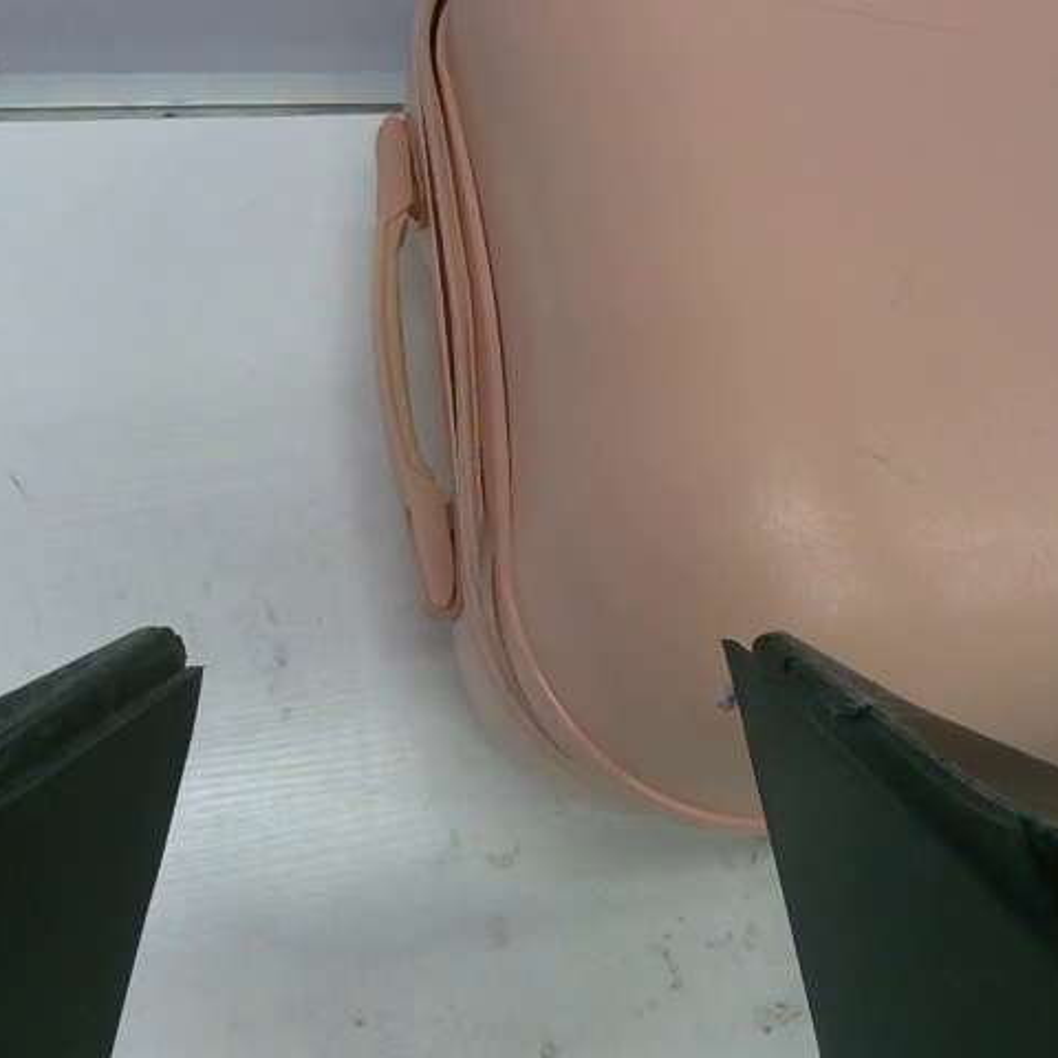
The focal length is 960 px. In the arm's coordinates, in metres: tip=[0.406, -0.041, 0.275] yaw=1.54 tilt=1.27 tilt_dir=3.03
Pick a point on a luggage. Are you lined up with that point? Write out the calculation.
Luggage: at (933, 296)
Spot straight below the gripper: (331, 811)
Gap right in the image ≈ 0.132 m
Gap up in the image ≈ 0.115 m
Image right, in the arm's axes = (cos(yaw), sin(yaw)) = (cos(1.54), sin(1.54)) = (0.031, 1.000)
Image up, in the arm's axes = (-sin(yaw), cos(yaw)) = (-1.000, 0.031)
Move = gap right × image right + gap up × image up = 0.132 × (0.031, 1.000) + 0.115 × (-1.000, 0.031) = (-0.111, 0.136) m
Target = tip + move = (0.406, -0.041) + (-0.111, 0.136) = (0.295, 0.095) m
Length of the move = √((-0.111)² + 0.136²) = 0.176 m
Lined up (within 0.02 m)? 0.176 ≥ 0.02, so no
